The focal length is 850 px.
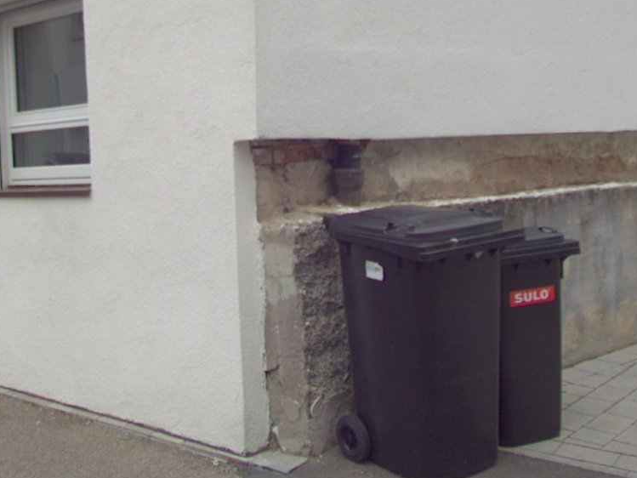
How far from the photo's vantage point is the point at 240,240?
12.3ft

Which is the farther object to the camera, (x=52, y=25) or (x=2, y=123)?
(x=52, y=25)

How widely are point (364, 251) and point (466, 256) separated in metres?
0.42

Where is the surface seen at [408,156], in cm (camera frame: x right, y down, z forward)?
(45, -42, 446)

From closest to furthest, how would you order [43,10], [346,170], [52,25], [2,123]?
[346,170], [43,10], [2,123], [52,25]

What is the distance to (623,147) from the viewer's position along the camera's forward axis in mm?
5730

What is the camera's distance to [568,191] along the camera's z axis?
4958 millimetres

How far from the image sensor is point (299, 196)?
403cm

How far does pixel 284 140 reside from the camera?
155 inches

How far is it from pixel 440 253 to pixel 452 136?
1.57 metres

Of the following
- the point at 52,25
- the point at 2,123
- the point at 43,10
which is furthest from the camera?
the point at 52,25

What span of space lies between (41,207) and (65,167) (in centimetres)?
105

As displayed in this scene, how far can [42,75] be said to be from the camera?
5355mm

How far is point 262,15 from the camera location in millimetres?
3606

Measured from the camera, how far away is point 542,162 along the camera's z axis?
5.24 meters

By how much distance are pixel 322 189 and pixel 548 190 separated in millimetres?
1427

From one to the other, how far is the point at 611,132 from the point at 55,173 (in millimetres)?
3471

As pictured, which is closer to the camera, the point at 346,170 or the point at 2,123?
the point at 346,170

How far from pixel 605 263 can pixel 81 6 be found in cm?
351

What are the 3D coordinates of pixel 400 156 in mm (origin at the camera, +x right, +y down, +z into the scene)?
(413, -416, 4433)

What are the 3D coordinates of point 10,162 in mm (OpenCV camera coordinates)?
(-1933, -465, 5121)

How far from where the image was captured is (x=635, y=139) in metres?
5.84
